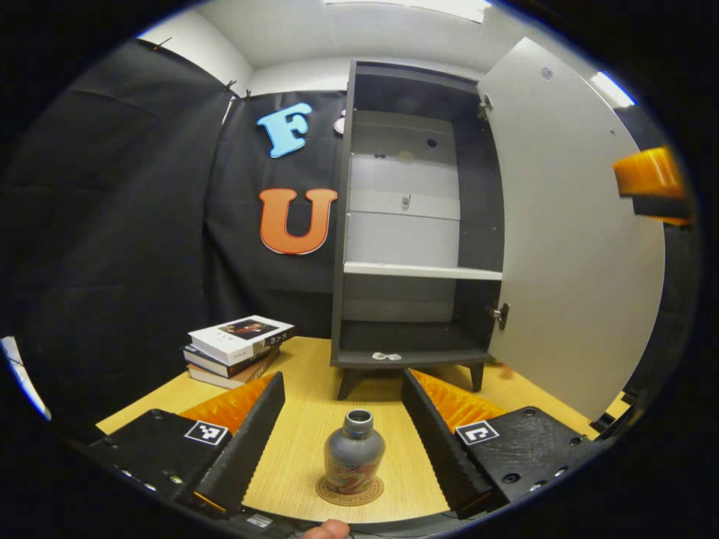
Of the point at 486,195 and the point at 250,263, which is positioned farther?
the point at 250,263

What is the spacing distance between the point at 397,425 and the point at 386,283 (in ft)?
1.356

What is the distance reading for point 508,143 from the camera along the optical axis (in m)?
0.366

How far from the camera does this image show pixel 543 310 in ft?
0.999

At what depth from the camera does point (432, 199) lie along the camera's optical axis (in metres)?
0.644

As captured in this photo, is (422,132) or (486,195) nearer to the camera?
(486,195)

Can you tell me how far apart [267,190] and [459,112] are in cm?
74.9

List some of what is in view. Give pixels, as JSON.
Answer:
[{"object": "bottle", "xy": [355, 459]}, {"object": "coaster", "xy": [350, 500]}]

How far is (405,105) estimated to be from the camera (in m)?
0.566

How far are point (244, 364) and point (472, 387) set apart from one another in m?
0.539

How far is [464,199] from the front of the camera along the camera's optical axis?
24.12 inches

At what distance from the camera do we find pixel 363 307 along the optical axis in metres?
0.665

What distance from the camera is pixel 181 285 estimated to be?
2.172ft

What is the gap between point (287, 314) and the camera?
839mm

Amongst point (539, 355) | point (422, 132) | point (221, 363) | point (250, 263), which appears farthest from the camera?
point (250, 263)

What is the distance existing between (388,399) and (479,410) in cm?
46.1

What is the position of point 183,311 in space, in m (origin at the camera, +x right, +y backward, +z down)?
(-0.617, -0.668, 0.169)

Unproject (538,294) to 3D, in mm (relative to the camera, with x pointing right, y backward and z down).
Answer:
(304, -321, 47)
